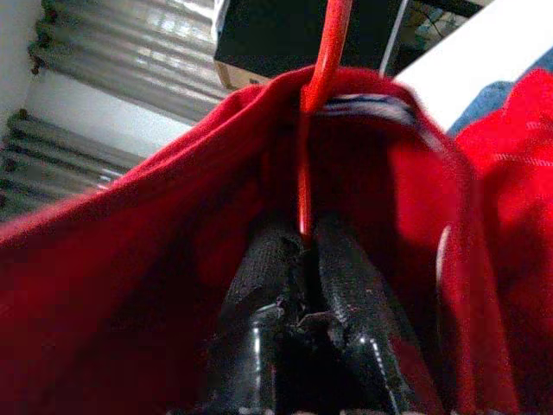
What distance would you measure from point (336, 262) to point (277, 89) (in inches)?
1.77

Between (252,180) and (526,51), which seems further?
(526,51)

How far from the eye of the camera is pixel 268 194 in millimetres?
104

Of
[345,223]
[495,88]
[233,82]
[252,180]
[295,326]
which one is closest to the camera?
[295,326]

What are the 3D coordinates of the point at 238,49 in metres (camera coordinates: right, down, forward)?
(-0.084, -0.331, 0.744)

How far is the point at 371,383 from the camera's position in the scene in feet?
0.170

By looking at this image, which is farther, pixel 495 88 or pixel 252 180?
pixel 495 88

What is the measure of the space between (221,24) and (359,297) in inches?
31.45

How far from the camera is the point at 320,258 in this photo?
0.069m

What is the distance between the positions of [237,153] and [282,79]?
21 millimetres

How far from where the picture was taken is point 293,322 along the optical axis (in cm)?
5.8

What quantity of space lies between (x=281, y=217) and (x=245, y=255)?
0.015m

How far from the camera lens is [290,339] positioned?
57mm

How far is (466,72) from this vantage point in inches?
14.58

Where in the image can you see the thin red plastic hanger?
(319, 78)

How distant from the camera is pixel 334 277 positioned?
0.065m

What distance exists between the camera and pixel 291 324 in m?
0.058

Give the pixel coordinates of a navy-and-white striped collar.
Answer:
[380,107]

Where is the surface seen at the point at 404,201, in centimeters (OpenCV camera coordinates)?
(3.6, -0.1, 9.7)

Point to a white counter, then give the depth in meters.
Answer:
(484, 44), 0.350 meters
